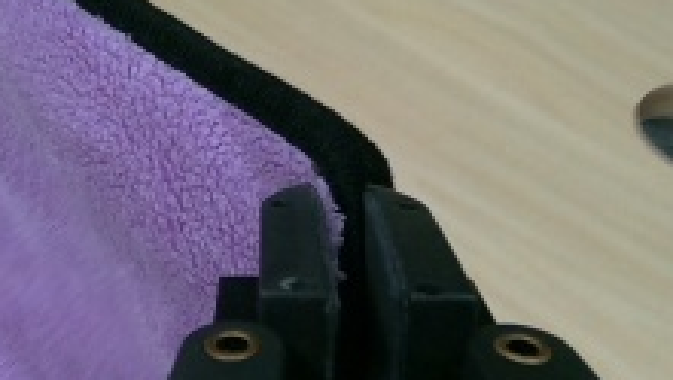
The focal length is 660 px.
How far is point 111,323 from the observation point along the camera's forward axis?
7.27 inches

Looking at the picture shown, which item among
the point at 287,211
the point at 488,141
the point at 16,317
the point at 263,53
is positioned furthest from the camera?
the point at 263,53

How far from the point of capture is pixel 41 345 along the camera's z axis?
184 mm

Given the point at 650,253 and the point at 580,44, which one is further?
the point at 580,44

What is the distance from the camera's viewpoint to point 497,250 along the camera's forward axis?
0.224m

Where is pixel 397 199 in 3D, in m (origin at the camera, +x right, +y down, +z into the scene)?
(0.009, 0.001, 0.098)

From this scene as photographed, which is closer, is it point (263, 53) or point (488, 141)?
point (488, 141)

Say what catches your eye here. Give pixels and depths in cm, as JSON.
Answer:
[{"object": "cloth", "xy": [7, 226], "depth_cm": 20.0}]

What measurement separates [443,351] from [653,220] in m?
0.185

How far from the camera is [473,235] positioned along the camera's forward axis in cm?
22.7

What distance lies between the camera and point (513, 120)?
0.261 metres

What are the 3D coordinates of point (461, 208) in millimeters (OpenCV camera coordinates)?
(42, 6, 234)

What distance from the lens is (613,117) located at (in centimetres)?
26.5

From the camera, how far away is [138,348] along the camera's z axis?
180mm

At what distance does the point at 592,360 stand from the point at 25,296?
0.554 feet

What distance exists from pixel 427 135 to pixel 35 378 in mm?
159

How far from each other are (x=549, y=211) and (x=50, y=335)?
167 millimetres

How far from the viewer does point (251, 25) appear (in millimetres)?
293
